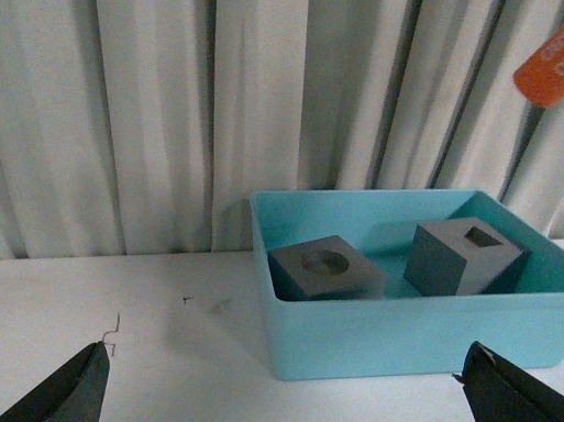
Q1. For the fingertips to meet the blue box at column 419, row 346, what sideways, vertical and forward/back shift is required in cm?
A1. 16.3 cm right, then 21.2 cm down, then 23.6 cm forward

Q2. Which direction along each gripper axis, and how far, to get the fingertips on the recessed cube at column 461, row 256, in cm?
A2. 23.7 cm right, then 17.2 cm down, then 33.6 cm forward

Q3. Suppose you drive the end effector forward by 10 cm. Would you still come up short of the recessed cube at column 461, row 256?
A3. yes

